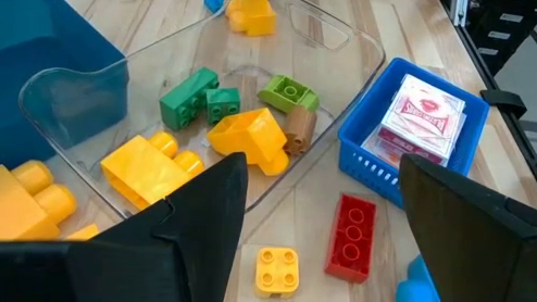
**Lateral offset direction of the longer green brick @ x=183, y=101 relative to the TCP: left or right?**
Left, that's it.

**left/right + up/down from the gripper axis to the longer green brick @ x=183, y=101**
Move 0.118 m left and 0.051 m down.

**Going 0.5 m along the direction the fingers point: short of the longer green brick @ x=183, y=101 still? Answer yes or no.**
No

